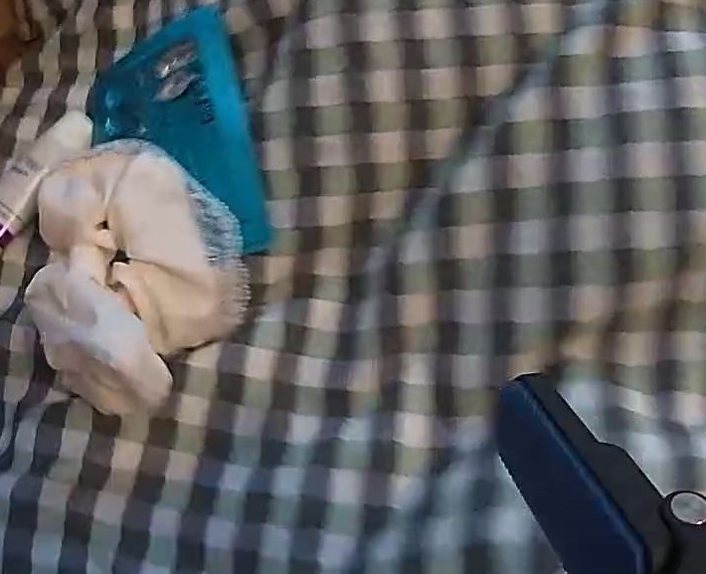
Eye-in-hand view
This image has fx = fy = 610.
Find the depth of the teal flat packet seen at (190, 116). Somewhere near 197 millimetres.
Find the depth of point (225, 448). Somewhere near 183 millimetres.
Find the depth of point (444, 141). Somewhere near 184 millimetres.
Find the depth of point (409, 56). Somewhere near 180 millimetres.
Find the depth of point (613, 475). Somewhere near 82 millimetres.
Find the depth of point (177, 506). Somewhere near 177 millimetres.
